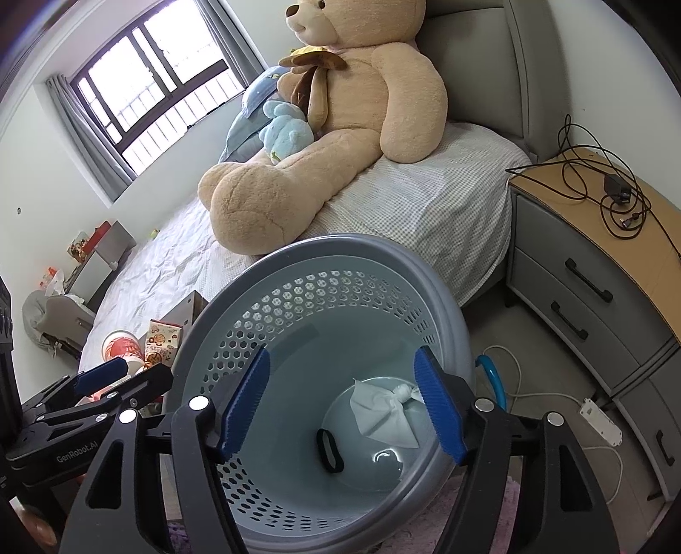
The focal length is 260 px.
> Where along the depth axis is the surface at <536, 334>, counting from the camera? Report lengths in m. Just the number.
0.623
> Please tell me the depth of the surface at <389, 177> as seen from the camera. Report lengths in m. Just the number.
0.536
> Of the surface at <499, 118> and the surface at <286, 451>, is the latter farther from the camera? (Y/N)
N
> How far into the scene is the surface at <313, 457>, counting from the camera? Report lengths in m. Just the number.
0.334
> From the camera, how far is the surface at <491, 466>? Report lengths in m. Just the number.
0.048
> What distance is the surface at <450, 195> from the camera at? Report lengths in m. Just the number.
0.443
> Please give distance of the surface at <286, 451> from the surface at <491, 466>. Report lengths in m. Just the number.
0.325
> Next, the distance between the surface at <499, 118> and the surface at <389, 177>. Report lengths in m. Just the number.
0.359
